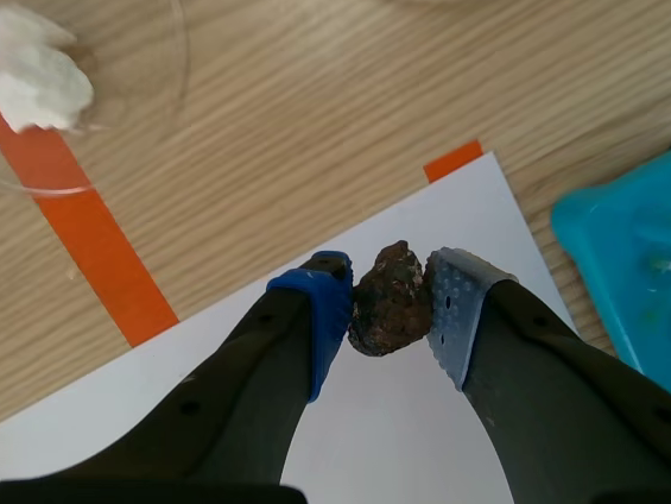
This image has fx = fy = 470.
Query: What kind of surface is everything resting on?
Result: A light wood-grain surface.
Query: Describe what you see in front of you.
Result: My two gripper fingers, one with a blue tip and one with a greyish tip, are holding a rough, dark brown lump that looks like a rock. Below it is a white sheet with strips of orange tape by its edge. A bright blue container is partly visible on the right, and something white and crumpled sits in a clear round container at the upper left.
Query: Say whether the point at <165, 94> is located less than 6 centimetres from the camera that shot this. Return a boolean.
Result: false
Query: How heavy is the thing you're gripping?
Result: I can't tell its weight from a photo.
